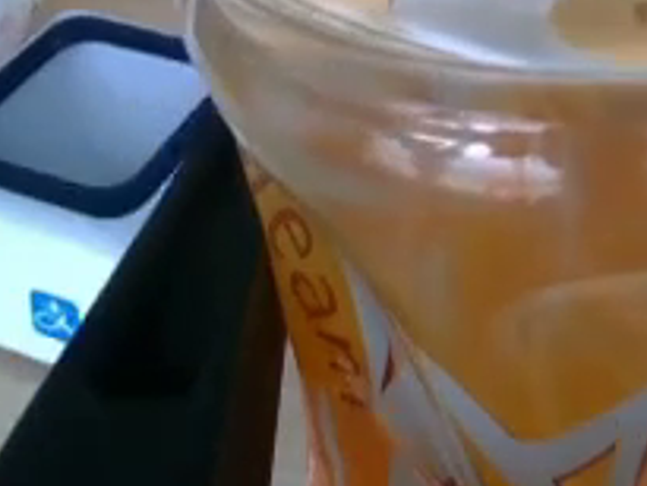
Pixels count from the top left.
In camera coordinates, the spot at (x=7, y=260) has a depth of 33.2 centimeters.
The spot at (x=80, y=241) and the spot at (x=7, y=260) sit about 2.7 centimeters from each other.
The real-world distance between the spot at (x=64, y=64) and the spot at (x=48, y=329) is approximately 10.1 centimeters.
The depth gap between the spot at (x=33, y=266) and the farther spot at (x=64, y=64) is 5.3 centimeters.
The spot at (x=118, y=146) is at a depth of 35.3 centimeters.
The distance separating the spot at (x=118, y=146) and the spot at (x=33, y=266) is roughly 5.0 centimeters.
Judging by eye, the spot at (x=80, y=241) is 32.0 centimeters from the camera.
